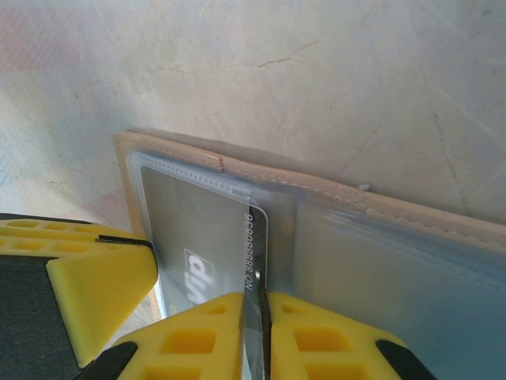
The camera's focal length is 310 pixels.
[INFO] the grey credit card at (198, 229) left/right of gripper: Left.
